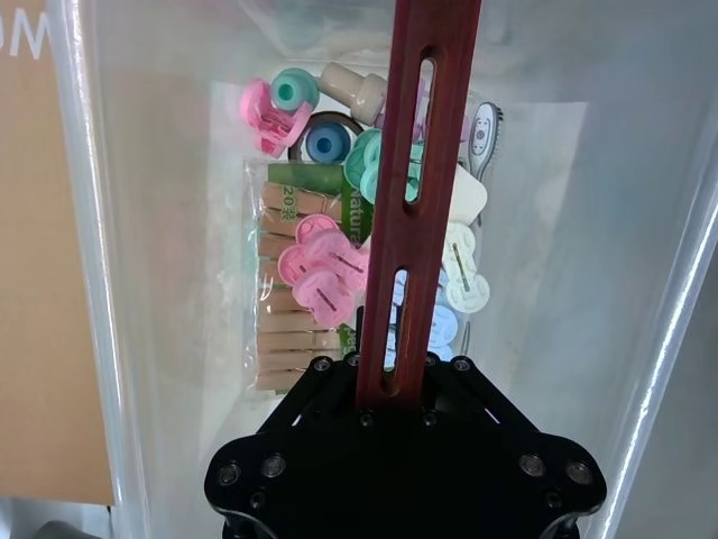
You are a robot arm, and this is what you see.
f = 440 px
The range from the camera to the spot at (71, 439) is 19 in.
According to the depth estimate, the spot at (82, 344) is 18 in from the camera.
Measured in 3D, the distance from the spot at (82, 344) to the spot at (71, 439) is 5 in.
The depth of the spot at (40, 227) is 16 in.
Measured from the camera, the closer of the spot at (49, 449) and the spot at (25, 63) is the spot at (25, 63).
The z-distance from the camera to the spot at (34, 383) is 18 in.
